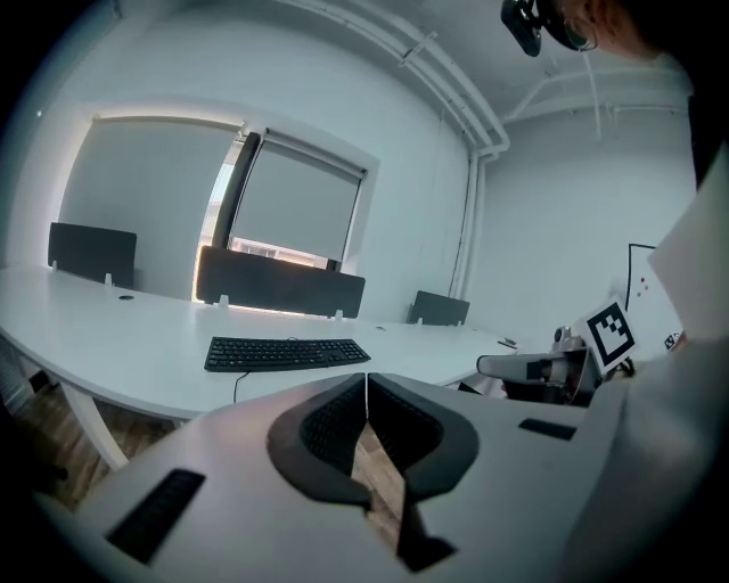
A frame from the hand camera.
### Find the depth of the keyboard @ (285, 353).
40.4 cm

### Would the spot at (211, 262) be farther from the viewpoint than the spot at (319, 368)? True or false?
true

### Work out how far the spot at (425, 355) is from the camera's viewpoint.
65.5 cm

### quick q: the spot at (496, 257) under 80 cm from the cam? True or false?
false

